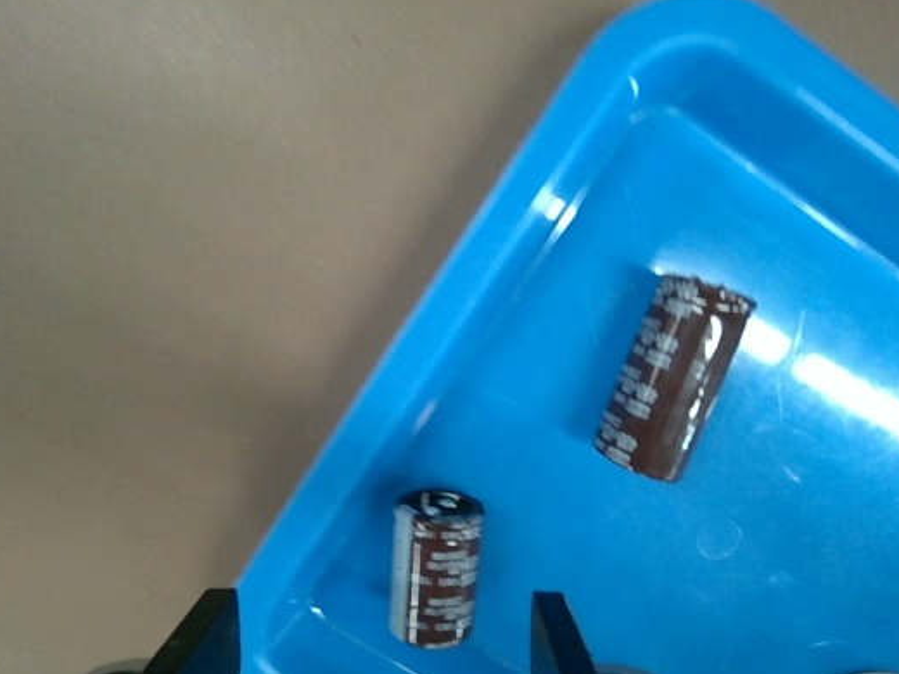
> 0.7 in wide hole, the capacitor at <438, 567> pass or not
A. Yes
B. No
B
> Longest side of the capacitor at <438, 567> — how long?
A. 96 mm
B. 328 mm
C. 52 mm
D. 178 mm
C
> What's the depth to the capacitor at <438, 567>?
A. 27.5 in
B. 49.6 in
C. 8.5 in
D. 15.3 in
C
